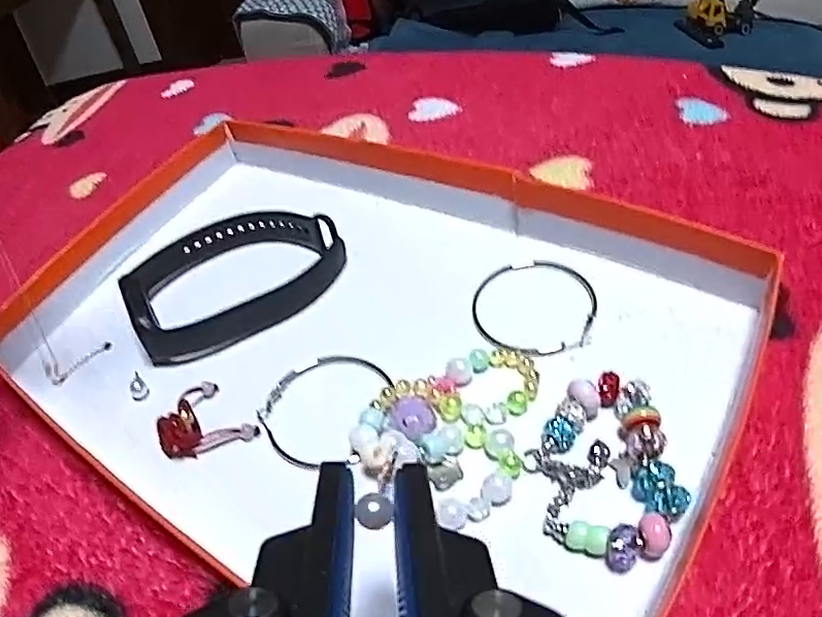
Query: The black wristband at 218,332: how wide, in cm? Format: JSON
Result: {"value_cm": 10.0}
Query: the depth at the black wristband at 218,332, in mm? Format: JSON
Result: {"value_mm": 256}
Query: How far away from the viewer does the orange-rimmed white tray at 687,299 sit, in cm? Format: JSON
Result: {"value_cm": 23.1}
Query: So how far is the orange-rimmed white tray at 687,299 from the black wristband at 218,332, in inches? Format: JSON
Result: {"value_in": 7.5}
